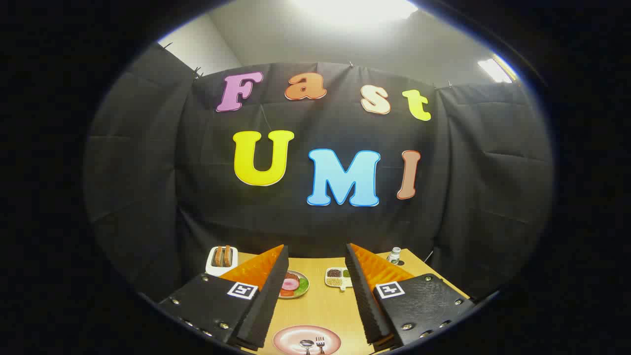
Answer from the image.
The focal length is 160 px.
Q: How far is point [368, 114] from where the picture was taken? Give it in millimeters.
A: I'd estimate 724 millimeters.
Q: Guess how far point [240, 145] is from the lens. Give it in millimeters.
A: Looks like 666 millimeters.
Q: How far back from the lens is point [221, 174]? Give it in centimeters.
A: About 66.7 centimeters from the camera.
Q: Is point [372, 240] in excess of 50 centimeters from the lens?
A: yes
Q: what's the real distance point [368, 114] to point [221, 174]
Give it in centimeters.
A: 81.2 centimeters or so.
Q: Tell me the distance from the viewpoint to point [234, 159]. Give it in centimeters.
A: Approximately 66.9 centimeters.
